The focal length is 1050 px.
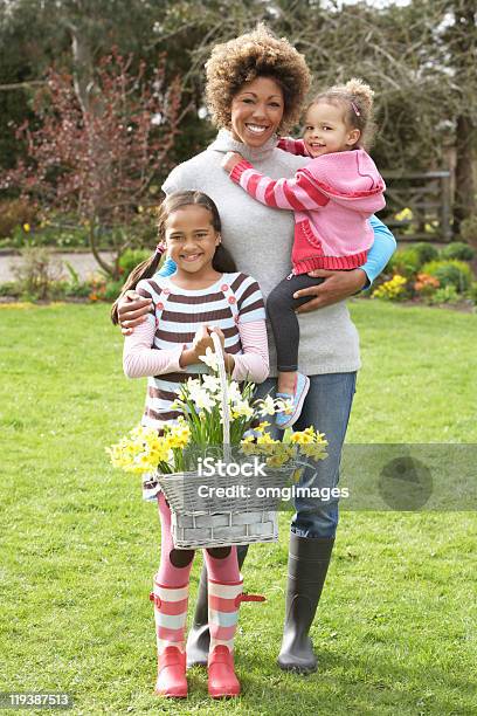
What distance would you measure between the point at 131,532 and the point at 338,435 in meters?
1.64

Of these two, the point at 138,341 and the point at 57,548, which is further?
the point at 57,548

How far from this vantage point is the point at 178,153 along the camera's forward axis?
755 inches

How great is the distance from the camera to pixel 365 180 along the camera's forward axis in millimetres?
2908

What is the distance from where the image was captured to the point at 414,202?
1555 cm

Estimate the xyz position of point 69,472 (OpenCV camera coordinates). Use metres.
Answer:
(-0.84, 0.57, 5.26)

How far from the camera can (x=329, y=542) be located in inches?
125

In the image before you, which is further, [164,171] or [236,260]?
[164,171]

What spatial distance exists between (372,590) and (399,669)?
660 millimetres

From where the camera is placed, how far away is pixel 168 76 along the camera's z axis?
1862 cm

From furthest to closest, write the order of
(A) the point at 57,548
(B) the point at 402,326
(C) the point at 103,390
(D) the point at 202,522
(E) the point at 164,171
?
(E) the point at 164,171, (B) the point at 402,326, (C) the point at 103,390, (A) the point at 57,548, (D) the point at 202,522

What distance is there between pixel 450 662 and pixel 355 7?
10143 millimetres

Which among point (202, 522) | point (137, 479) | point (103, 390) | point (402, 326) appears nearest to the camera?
point (202, 522)

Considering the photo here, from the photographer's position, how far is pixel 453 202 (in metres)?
15.3

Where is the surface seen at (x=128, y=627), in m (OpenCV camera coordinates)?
(-0.37, 0.89, 3.50)

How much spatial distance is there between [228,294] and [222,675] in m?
1.07

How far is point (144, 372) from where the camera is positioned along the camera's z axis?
2795mm

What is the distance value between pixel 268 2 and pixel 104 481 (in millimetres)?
8931

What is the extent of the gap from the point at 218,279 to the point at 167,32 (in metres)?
14.4

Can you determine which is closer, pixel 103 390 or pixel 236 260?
pixel 236 260

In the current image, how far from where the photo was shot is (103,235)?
13.7 meters

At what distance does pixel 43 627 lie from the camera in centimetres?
347

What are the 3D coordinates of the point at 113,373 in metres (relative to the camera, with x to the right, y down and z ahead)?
(-0.89, 0.11, 7.52)
